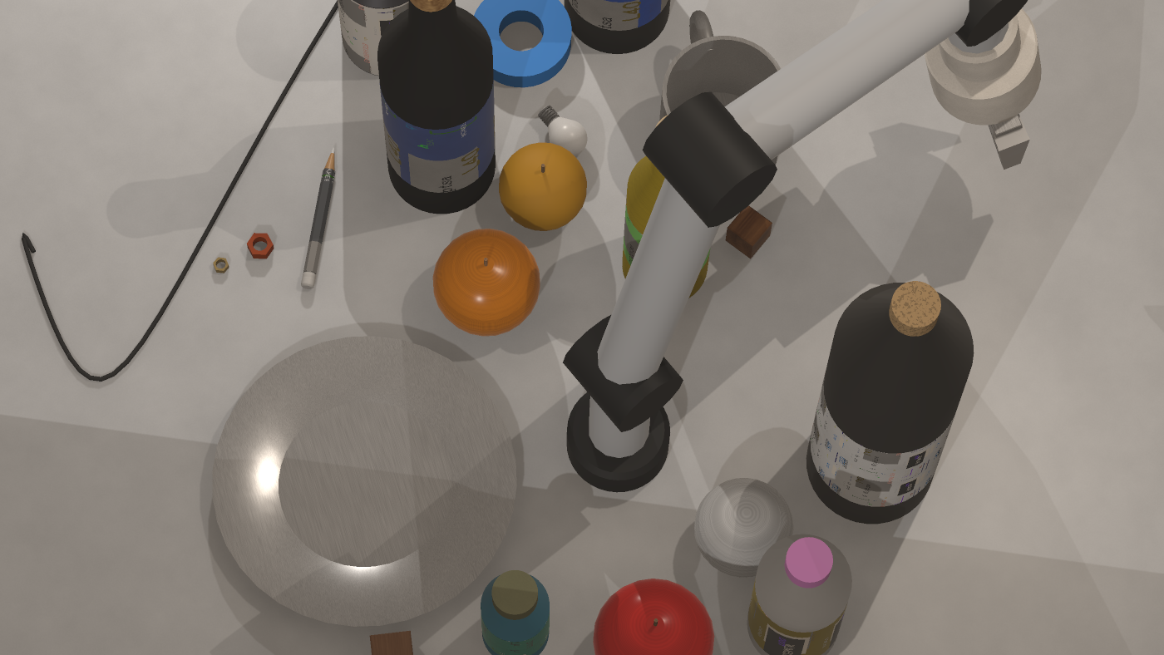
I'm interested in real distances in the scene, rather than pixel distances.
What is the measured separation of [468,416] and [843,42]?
1.520ft

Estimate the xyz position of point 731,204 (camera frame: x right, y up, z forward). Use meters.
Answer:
(0.086, 0.071, 2.051)

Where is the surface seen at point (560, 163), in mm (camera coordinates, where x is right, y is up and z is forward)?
(-15, 113, 2457)

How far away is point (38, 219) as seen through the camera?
2496 mm

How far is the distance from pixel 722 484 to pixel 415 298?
26.2 cm

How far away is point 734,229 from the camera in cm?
247.2

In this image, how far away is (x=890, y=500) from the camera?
2.380 meters

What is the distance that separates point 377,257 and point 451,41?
0.814ft

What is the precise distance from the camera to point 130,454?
243.8 cm

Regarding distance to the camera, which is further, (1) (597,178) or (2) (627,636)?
(1) (597,178)

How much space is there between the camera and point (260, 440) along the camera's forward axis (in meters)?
2.431

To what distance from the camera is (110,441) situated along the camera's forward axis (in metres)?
2.440

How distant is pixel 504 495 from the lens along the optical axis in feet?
7.929

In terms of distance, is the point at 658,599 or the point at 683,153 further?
the point at 658,599

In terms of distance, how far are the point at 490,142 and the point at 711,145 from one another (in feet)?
1.417

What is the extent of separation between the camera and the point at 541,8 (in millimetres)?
2536

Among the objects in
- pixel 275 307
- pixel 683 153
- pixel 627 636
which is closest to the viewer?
pixel 683 153
